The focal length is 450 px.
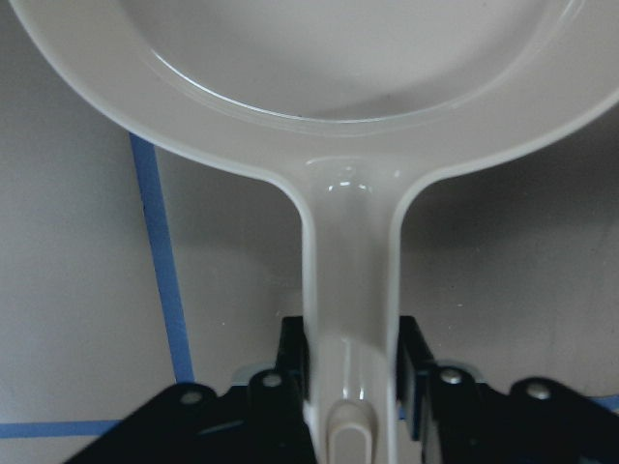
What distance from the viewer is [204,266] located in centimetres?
21.5

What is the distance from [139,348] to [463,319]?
163mm

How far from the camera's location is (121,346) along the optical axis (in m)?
0.23

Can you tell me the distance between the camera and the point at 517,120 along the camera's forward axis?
152mm

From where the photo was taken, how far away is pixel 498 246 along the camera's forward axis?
21.3 cm

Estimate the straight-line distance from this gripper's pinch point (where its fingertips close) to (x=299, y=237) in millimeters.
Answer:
65

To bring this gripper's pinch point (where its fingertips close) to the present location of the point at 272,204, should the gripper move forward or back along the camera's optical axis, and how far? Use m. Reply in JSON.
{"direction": "forward", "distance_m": 0.046}

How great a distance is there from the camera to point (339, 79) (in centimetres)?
18.0

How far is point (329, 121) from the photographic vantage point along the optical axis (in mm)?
184

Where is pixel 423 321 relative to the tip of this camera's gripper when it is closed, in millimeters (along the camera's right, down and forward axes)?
(41, 6, 65)

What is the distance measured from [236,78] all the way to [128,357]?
0.15 metres

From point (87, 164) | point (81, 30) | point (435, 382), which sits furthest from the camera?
point (87, 164)

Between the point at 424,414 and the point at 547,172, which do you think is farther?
the point at 547,172

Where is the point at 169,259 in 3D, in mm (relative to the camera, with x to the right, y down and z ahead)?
(-70, 14, 214)

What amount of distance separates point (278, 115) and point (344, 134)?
0.03 metres

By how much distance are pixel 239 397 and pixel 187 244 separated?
119 millimetres

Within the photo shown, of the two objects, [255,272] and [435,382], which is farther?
[255,272]

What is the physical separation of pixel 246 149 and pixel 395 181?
0.168ft

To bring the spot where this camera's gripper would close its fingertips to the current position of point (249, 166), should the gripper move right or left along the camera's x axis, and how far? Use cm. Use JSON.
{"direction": "left", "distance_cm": 3.3}

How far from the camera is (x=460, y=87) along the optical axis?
179 mm

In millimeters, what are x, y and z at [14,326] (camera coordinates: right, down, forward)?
(-150, 47, 224)

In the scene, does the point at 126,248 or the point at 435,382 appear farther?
the point at 126,248

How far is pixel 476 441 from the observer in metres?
0.08

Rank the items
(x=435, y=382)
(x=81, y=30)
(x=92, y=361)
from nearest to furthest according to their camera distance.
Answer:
1. (x=435, y=382)
2. (x=81, y=30)
3. (x=92, y=361)

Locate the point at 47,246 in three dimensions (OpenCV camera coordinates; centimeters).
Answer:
(-12.6, 0.7, 21.1)

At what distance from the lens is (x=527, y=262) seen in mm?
215

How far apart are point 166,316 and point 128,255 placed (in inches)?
1.39
